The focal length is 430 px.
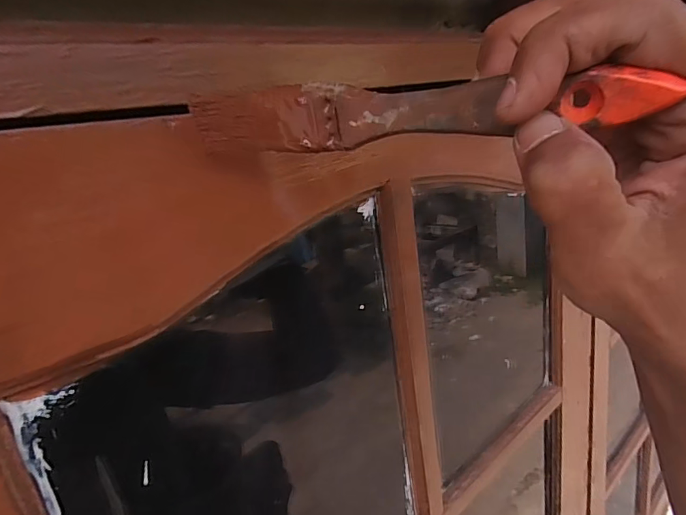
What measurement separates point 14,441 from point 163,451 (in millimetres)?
302

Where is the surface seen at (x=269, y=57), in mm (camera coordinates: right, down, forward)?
(-36, -98, 213)

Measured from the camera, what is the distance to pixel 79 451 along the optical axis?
1.331 feet

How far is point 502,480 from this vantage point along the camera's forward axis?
6.993ft

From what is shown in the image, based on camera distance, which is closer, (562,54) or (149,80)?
(562,54)

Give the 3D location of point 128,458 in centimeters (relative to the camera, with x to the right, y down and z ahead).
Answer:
(-21.2, 19.9, 44.0)

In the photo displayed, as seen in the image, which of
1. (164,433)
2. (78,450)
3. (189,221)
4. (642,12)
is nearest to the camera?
(642,12)

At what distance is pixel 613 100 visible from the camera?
11.1 cm

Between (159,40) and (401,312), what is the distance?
22.5cm

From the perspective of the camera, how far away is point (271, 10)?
0.334 m

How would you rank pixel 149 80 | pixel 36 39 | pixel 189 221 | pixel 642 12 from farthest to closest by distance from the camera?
pixel 189 221 → pixel 149 80 → pixel 36 39 → pixel 642 12

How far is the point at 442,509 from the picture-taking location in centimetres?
39.7

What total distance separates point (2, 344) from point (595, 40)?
0.219 metres

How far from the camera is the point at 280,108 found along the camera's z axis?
171mm

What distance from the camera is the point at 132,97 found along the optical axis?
188mm

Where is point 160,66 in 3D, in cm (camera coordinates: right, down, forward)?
(-7.8, -8.2, 19.0)

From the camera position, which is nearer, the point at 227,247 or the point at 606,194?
the point at 606,194

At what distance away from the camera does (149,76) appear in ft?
0.619

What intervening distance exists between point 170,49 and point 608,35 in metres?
0.169

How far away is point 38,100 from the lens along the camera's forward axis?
0.169 metres

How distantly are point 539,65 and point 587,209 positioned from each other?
0.038 meters

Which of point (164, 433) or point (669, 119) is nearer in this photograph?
point (669, 119)

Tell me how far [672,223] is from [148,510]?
48.8 centimetres
